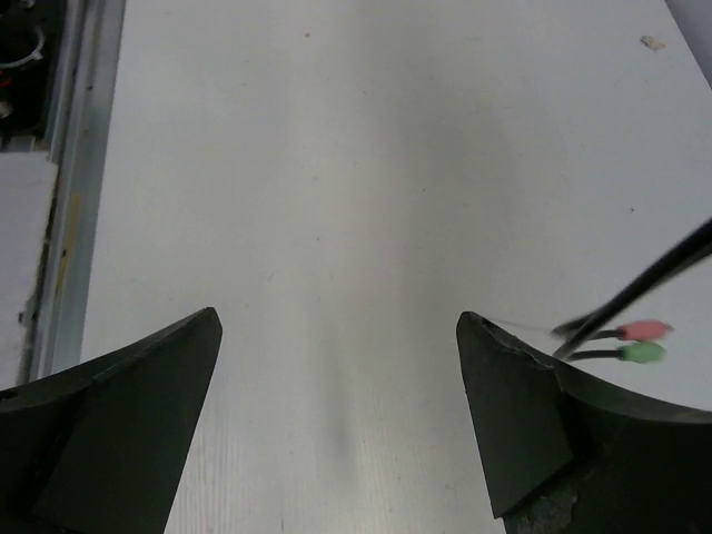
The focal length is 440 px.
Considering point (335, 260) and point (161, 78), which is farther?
point (161, 78)

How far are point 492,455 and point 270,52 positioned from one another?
1.658ft

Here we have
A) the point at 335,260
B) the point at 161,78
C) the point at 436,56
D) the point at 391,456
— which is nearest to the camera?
the point at 391,456

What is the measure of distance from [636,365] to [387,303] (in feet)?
0.77

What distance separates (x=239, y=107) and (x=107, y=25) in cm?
19.7

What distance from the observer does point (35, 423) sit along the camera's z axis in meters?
0.06

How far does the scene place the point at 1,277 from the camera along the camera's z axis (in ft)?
1.21

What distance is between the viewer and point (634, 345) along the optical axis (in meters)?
0.40

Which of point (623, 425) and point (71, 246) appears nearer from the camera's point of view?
point (623, 425)

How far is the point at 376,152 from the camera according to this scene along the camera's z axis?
0.46 meters

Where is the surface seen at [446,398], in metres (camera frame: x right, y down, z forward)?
(0.076, 0.105, 0.365)

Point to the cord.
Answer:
[655, 278]

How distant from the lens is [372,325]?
384 mm

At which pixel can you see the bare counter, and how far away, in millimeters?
(335, 168), 444 millimeters

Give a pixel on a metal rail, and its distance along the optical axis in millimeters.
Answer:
(72,200), 404 millimeters

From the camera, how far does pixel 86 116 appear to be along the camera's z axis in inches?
17.38

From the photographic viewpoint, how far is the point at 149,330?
1.194 feet

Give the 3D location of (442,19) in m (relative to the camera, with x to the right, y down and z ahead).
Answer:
(0.109, -0.321, 0.546)

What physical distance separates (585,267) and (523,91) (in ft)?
0.74

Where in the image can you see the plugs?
(643, 335)

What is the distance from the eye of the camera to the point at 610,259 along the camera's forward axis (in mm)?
432
